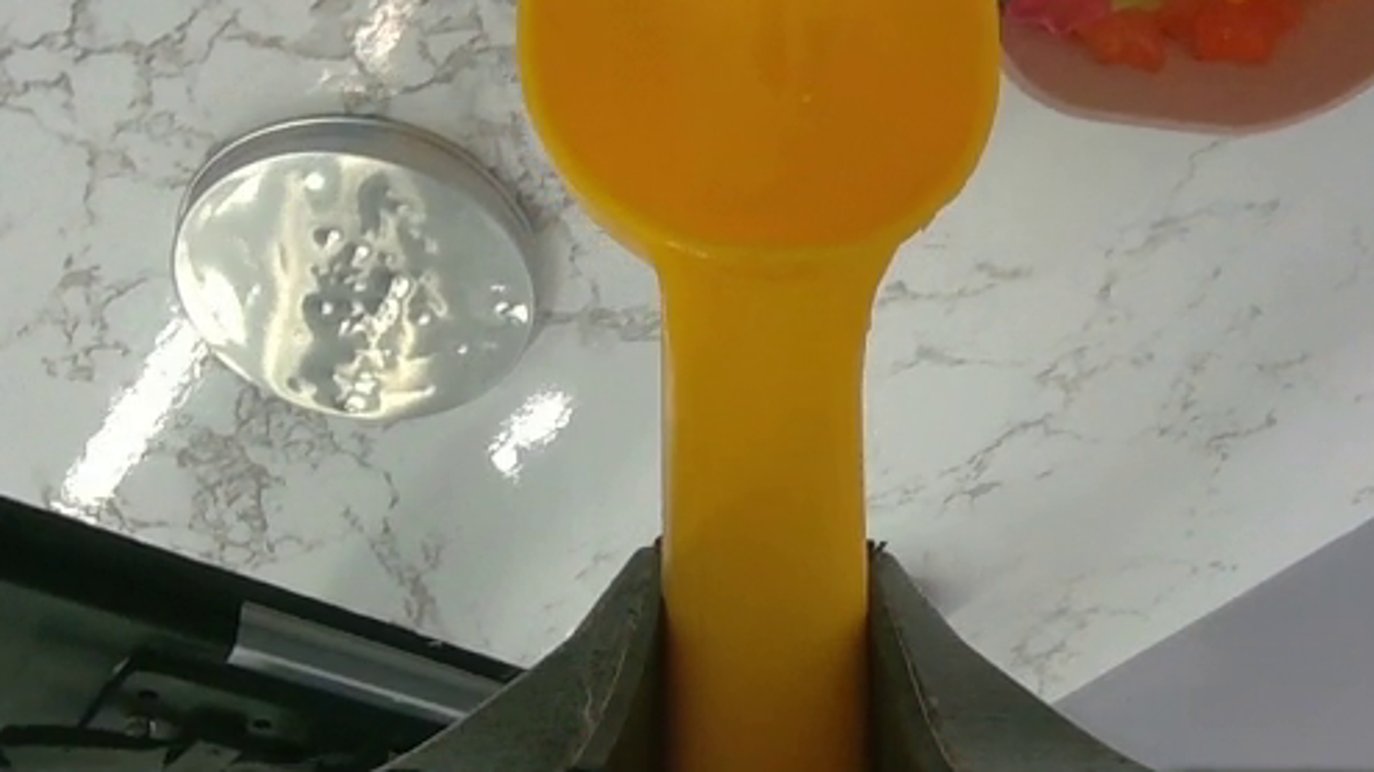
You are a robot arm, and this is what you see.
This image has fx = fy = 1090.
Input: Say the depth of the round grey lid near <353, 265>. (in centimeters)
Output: about 25.8 centimeters
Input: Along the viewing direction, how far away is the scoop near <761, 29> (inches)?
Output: about 4.1 inches
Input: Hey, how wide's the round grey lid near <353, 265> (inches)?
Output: about 3.2 inches
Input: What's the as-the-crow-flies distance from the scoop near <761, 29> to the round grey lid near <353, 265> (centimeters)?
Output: about 18.4 centimeters
